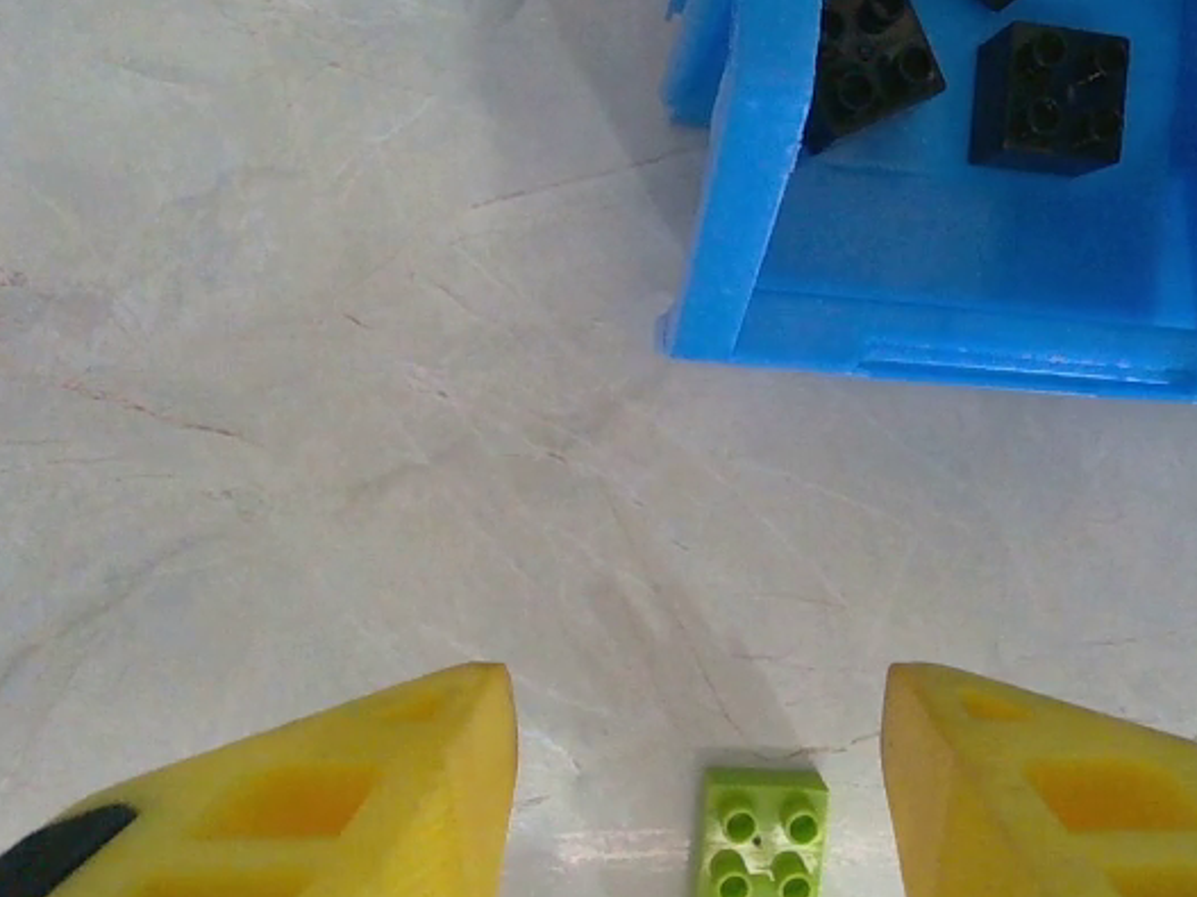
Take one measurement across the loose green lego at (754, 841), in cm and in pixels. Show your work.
Physical span ≈ 3.3 cm
Endpoints: (696, 841), (825, 841)
Span in the image = 825 - 696 = 129 px
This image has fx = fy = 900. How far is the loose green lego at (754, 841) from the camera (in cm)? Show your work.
Depth = focal length × physical span / span in the image = 900 × 3.3 / 129 = 23.0 cm
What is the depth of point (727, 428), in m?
0.231
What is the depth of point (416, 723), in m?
0.076
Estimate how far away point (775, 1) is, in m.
0.119
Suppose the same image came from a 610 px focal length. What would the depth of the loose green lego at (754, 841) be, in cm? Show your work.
Depth = focal length × physical span / span in the image = 610 × 3.3 / 129 = 15.6 cm
